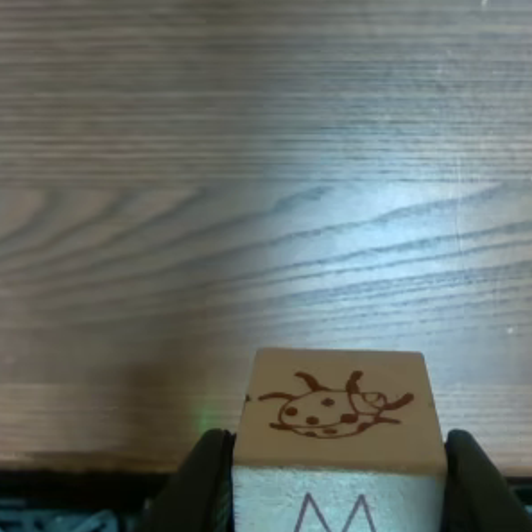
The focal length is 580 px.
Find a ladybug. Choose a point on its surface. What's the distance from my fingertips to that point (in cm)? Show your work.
Where the fingertips would meet: pixel (317, 465), depth ≈ 9.5 cm
Ladybug: pixel (330, 412), depth ≈ 9.2 cm
Ahead = object depth − fingertip depth = 9.2 − 9.5 = -0.3 cm
Right of the fingertips ≈ 0.2 cm
Down from the fingertips ≈ -1.0 cm
Total distance = √(ahead² + right² + down²) = √((-0.3)² + 0.2² + (-1.0)²) = 1.1 cm
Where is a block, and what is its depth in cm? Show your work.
Location: (339, 448)
Edge pixels: (233, 464), (445, 464)
Size in the image = 445 − 233 = 212 px
True size ≈ 3.0 cm
Depth = focal length × true size ÷ size in the image = 580 × 3.0 ÷ 212 = 8.2 cm
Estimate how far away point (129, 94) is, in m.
0.214
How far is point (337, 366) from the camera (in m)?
0.104
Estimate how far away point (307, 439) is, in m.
0.086
